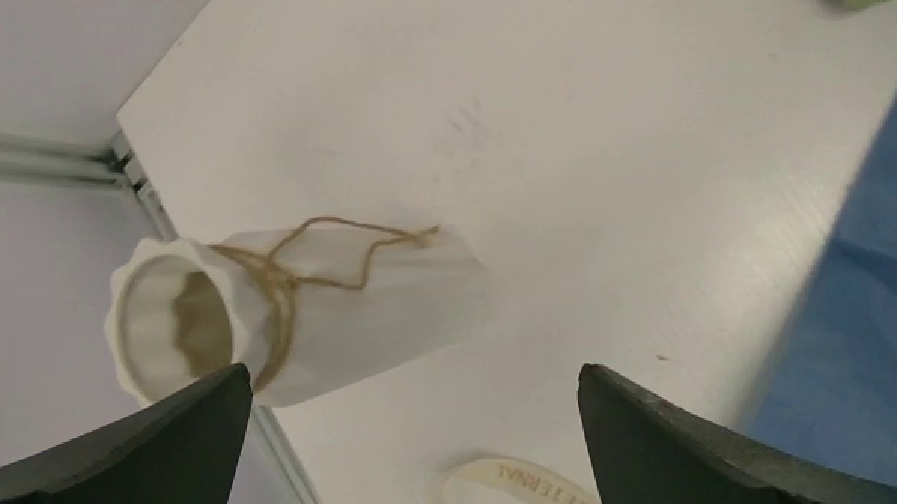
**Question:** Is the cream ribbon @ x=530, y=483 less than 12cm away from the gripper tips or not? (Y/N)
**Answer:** N.

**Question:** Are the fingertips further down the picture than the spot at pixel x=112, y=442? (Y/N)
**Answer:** N.

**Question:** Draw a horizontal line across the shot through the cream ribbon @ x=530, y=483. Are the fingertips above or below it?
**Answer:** Above.

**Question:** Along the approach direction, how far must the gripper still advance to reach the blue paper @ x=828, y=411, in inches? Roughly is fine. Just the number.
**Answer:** 3

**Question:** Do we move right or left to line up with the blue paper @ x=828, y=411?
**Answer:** right

